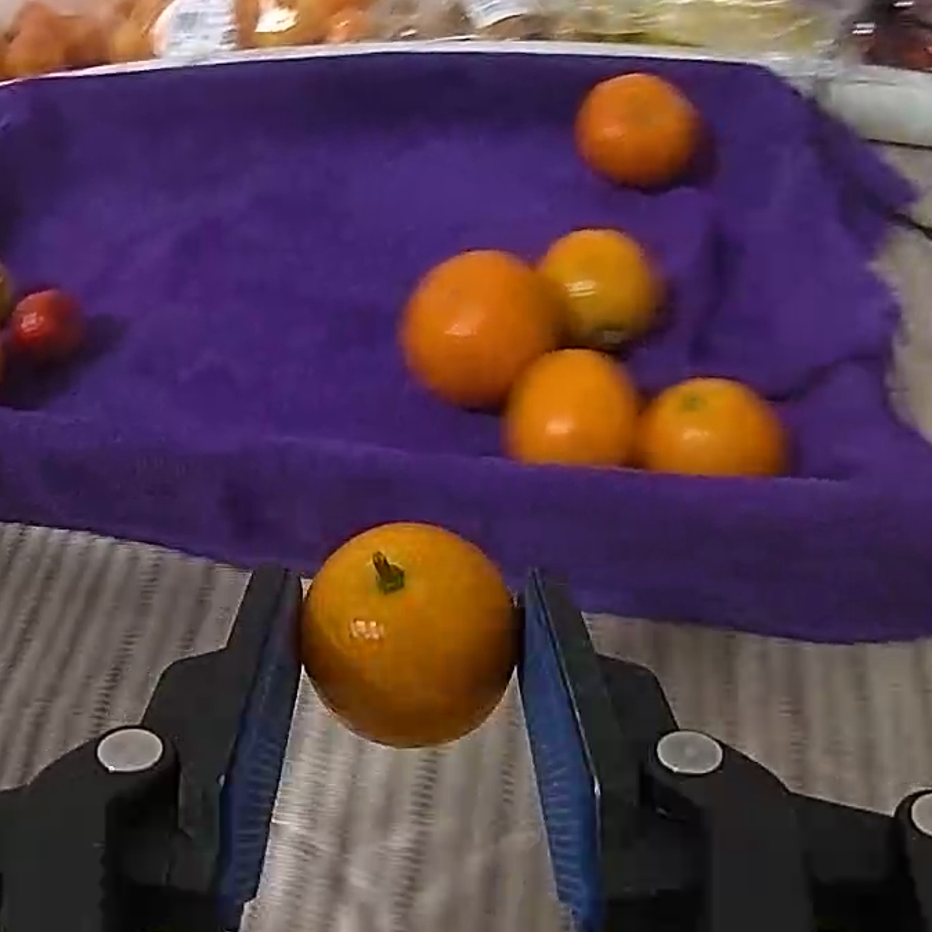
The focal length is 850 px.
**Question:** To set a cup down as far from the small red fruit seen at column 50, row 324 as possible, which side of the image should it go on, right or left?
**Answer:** Right

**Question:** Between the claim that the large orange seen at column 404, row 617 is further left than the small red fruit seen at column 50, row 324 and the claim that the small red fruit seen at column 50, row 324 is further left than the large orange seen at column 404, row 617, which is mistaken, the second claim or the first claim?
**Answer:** The first claim

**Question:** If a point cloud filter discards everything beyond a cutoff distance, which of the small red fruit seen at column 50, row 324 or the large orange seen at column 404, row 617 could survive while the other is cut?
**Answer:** The large orange

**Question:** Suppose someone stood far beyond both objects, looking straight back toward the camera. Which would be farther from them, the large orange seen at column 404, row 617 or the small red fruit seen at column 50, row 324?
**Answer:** The large orange

